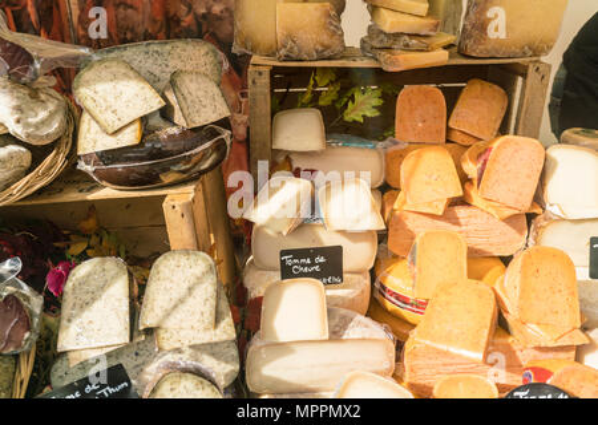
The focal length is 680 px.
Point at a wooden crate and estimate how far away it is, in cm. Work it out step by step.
Location: (371, 75)
Endpoints: (249, 96), (546, 83)
Size in the image = √((546 - 249)² + (96 - 83)²) = 297 px
Actual size ≈ 54.8 cm
Depth = focal length × actual size / size in the image = 680 × 54.8 / 297 = 125.5 cm
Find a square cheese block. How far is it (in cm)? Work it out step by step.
Location: (312, 239)
Endpoints: (251, 243), (376, 249)
Size in the image = √((376 - 251)² + (249 - 243)²) = 125 px
Actual size ≈ 20.7 cm
Depth = focal length × actual size / size in the image = 680 × 20.7 / 125 = 112.6 cm
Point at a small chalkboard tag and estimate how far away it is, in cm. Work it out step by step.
Location: (99, 387)
Endpoints: (39, 397), (130, 383)
Size in the image = √((130 - 39)² + (397 - 383)²) = 92 px
Actual size ≈ 12.4 cm
Depth = focal length × actual size / size in the image = 680 × 12.4 / 92 = 91.7 cm
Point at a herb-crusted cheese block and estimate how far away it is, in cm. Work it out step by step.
Location: (168, 59)
Endpoints: (96, 55), (221, 61)
Size in the image = √((221 - 96)² + (61 - 55)²) = 125 px
Actual size ≈ 18.6 cm
Depth = focal length × actual size / size in the image = 680 × 18.6 / 125 = 101.2 cm
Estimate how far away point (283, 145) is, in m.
1.213
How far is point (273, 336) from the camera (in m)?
0.982
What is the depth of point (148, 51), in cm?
100.7
